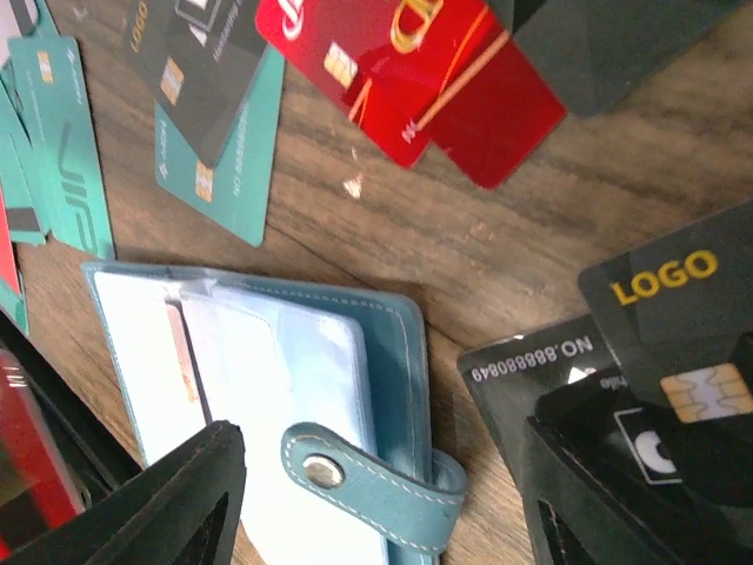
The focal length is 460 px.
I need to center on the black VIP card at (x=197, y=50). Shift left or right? left
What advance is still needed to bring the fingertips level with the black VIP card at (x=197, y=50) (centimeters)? 6.8 cm
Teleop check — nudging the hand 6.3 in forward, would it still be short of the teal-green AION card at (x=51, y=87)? nope
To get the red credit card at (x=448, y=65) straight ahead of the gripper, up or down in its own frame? up
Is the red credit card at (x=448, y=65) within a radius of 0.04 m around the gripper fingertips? nope
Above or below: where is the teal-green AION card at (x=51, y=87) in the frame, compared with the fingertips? above
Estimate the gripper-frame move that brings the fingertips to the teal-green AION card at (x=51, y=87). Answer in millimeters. left: 131 mm, up: 65 mm and forward: 122 mm
